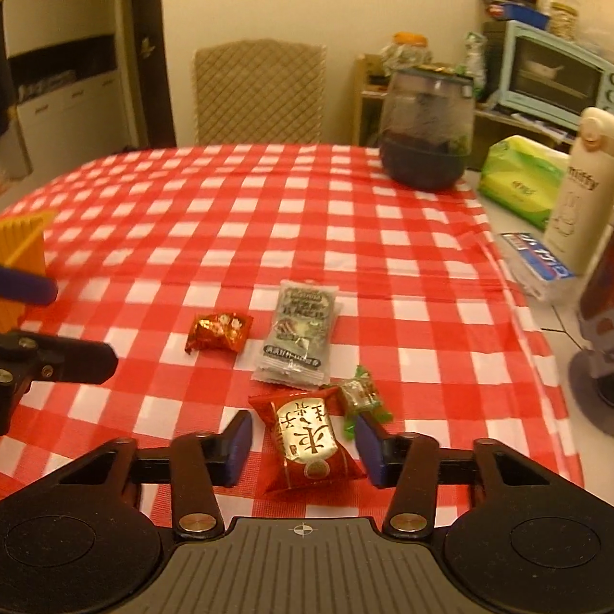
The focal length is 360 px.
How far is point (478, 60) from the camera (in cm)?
79.9
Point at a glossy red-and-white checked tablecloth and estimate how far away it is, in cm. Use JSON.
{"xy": [256, 231], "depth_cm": 35.5}
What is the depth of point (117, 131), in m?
2.47
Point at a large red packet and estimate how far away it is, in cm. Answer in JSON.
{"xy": [308, 443], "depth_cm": 17.5}
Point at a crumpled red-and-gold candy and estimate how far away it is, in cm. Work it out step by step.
Position in the image: (219, 332)
Edges: (189, 331), (249, 334)
Size in pixels = sqrt((249 - 189)**2 + (334 - 331)**2) = 60 px
Actual size ~ 4.3 cm
Distance = focal length * actual size / size in pixels = 360 * 4.3 / 60 = 25.8 cm
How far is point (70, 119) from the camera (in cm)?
186.7
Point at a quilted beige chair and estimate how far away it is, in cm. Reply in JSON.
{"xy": [260, 92], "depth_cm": 95.7}
